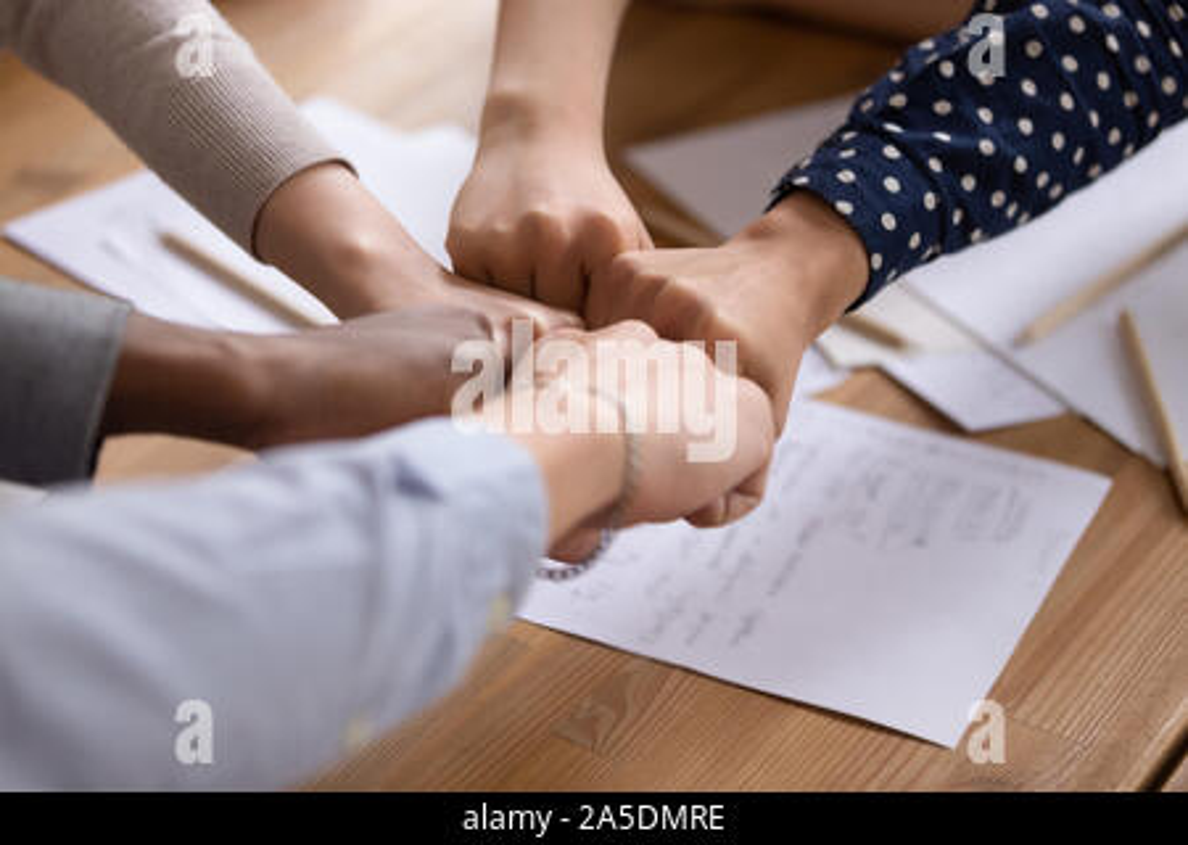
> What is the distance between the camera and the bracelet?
0.830 m.
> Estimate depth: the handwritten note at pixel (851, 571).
0.941 m.
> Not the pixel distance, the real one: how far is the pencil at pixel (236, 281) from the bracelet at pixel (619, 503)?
0.322 m.
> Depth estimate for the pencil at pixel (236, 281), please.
1.080 m.
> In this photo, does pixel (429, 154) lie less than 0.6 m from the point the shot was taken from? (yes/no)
No.
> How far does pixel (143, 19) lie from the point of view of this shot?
0.994 m.
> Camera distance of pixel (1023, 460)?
1.011 m.
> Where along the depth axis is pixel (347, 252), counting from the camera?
0.956 m.
